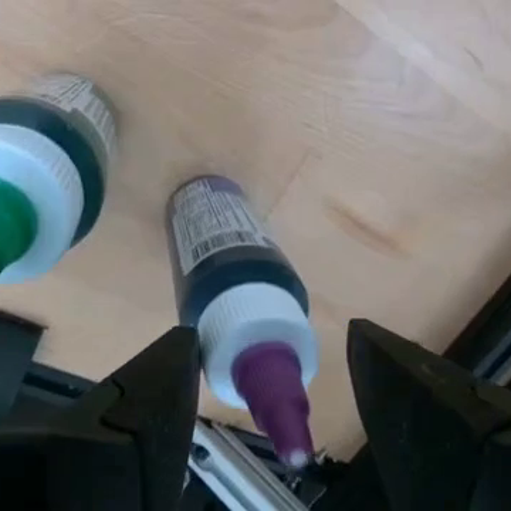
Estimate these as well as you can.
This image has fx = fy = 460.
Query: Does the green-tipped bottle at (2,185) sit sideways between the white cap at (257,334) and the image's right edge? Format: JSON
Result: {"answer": "no"}
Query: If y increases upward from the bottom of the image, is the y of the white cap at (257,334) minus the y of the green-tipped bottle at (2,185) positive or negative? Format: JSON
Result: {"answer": "negative"}
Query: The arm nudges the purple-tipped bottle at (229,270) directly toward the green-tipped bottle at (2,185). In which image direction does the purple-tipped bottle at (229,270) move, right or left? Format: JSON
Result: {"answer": "left"}
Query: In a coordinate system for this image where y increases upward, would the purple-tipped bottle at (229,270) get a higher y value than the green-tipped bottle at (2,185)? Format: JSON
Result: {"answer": "no"}
